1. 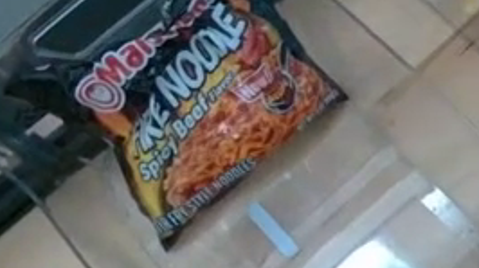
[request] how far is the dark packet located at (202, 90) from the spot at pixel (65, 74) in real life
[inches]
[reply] 2.6
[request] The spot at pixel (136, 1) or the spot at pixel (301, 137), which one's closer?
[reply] spot at pixel (136, 1)
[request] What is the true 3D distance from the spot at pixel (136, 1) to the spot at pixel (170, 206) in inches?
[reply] 4.2
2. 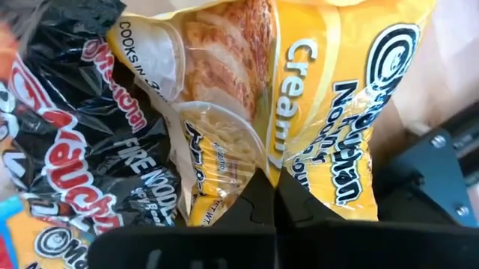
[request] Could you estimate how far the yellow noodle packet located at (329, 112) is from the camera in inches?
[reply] 3.6
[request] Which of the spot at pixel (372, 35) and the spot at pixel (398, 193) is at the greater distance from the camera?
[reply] spot at pixel (398, 193)
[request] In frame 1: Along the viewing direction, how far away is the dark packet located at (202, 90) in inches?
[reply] 12.4
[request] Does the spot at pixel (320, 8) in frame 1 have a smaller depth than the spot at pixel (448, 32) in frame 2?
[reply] Nope.
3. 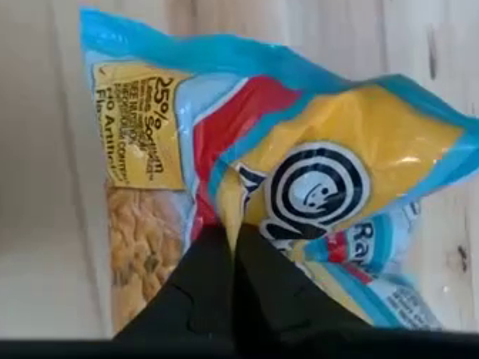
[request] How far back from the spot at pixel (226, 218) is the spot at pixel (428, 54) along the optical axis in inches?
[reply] 2.9
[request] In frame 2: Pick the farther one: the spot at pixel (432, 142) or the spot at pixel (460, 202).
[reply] spot at pixel (460, 202)
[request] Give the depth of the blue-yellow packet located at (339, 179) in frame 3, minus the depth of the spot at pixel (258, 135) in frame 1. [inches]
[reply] -8.6
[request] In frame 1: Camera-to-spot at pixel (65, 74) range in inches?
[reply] 12.1
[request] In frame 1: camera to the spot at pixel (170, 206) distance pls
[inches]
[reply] 12.9
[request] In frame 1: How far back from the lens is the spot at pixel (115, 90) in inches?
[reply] 12.0
